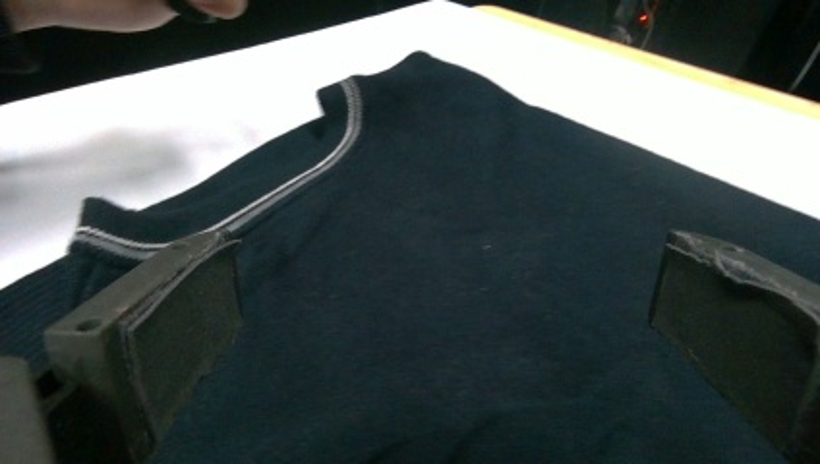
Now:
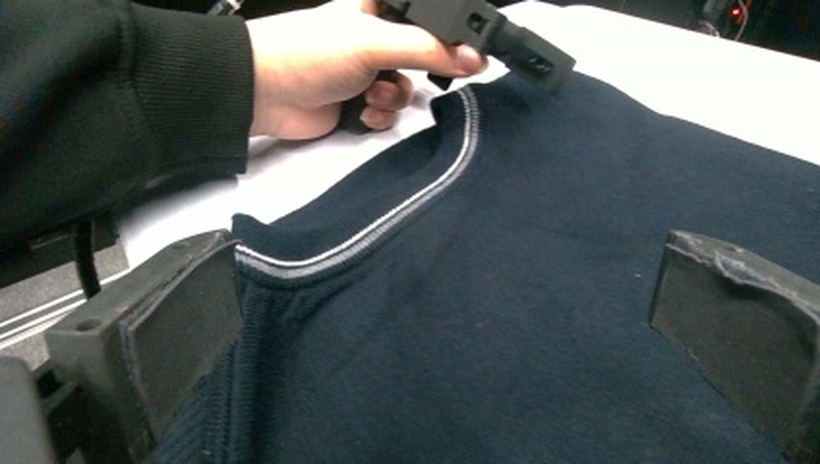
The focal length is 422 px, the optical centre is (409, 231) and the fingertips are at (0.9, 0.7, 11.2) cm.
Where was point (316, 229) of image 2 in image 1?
[182, 213]
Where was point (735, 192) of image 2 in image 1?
[582, 173]
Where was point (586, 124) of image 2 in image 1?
[461, 113]
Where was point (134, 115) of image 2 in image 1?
out of view
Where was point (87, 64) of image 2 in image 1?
out of view
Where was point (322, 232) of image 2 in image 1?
[188, 217]
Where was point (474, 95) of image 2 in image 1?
[358, 86]
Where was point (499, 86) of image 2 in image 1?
[382, 78]
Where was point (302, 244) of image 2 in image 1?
[164, 228]
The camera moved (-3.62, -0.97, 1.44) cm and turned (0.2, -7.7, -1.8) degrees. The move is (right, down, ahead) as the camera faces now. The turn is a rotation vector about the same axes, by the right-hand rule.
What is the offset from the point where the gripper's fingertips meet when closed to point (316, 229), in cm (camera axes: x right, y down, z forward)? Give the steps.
In image 1: (182, 213)
Lens distortion: small
Without the rotation = (182, 213) rotated by (-0.2, 7.7, 1.8) degrees = (251, 210)
Shift in x = 251 − 316 = -65 px
Pixels from centre = 251 − 409 = -158 px
Depth = (focal length × move right − pixels from centre × move ahead) / shift = (422 × (-3.62) − (-158) × 1.44) / (-65) = (-1527.64 − (-227.52)) / (-65) = -1300.12 / (-65) = 20.0 cm
Right of the camera = (x − centre x) × depth / focal length = (316 − 409) × 20.0 / 422 = -4.4 cm
Down from the camera = (y − centre y) × depth / focal length = (229 − 231) × 20.0 / 422 = -0.1 cm
From the fingertips = (right, down, depth) − fingertips = (-4.4, -0.1, 20.0) − (0.9, 0.7, 11.2) = (-5.3, -0.8, 8.8) cm
Between the fingers? no
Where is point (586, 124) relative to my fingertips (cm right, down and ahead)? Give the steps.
In image 1: (461, 113)
Lens distortion: small
Without the rotation = (461, 113) rotated by (-0.2, 7.7, 1.8) degrees = (524, 114)
Shift in x = 524 − 586 = -62 px
Pixels from centre = 524 − 409 = 115 px
Depth = (focal length × move right − pixels from centre × move ahead) / shift = (422 × (-3.62) − 115 × 1.44) / (-62) = (-1527.64 − 165.6) / (-62) = -1693.24 / (-62) = 27.3 cm
Right of the camera = (x − centre x) × depth / focal length = (586 − 409) × 27.3 / 422 = 11.5 cm
Down from the camera = (y − centre y) × depth / focal length = (124 − 231) × 27.3 / 422 = -6.9 cm
From the fingertips = (right, down, depth) − fingertips = (11.5, -6.9, 27.3) − (0.9, 0.7, 11.2) = (10.6, -7.6, 16.1) cm
Between the fingers? no
